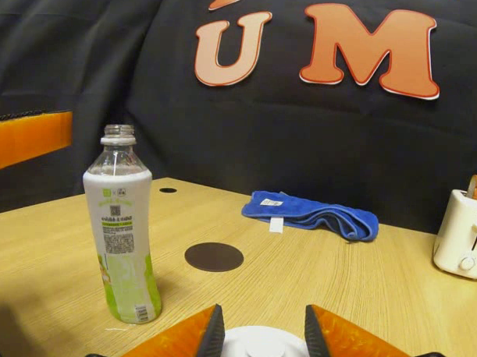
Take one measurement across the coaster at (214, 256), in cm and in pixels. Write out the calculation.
Physical size ≈ 9.6 cm
Edge pixels: (185, 257), (243, 257)
Size in the image = 243 - 185 = 58 px
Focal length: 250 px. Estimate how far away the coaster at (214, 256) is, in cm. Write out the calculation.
Depth = focal length * physical size / size in the image = 250 * 9.6 / 58 = 41.4 cm
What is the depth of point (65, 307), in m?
0.197
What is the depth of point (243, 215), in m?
0.615
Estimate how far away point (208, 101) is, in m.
0.767
